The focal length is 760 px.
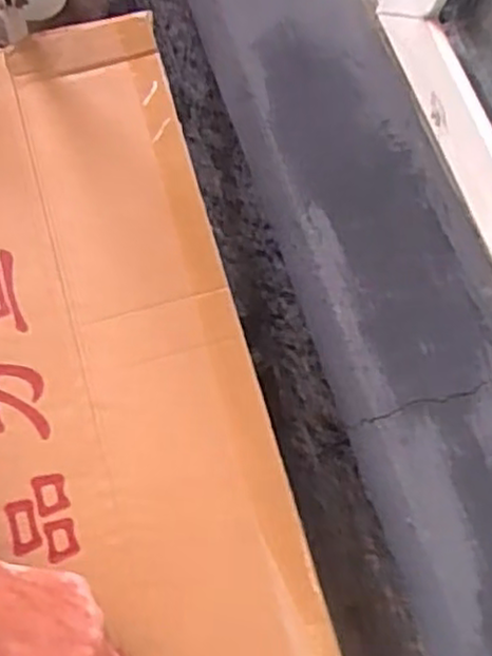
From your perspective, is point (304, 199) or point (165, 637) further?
point (304, 199)

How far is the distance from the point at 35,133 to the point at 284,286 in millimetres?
303

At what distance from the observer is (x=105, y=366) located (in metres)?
0.542

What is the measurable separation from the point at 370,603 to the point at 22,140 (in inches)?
21.69

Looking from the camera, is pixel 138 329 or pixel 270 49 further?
pixel 270 49

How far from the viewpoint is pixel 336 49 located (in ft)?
2.113

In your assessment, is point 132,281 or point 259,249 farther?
point 259,249

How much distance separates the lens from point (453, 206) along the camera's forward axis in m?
0.626

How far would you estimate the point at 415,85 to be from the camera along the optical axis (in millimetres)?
600

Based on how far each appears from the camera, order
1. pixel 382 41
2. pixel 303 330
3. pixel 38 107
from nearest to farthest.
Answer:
1. pixel 38 107
2. pixel 382 41
3. pixel 303 330

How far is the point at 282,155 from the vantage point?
0.621 metres

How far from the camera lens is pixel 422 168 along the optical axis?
62.4 centimetres

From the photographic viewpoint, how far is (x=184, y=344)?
0.547 m

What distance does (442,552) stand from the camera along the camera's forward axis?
0.542 m

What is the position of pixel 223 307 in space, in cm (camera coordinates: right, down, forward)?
(-1.7, -1.5, 55.1)

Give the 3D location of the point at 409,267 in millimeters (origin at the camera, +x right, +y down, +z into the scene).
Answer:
(125, -48, 596)

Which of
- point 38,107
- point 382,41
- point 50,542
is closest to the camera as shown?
point 50,542

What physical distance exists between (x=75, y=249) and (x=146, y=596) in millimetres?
248

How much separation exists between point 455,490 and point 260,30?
415 mm

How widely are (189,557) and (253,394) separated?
0.379ft

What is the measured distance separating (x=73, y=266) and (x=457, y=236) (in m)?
0.302

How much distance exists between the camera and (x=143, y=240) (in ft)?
1.852

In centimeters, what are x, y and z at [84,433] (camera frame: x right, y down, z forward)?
(-11.1, 7.3, 52.9)
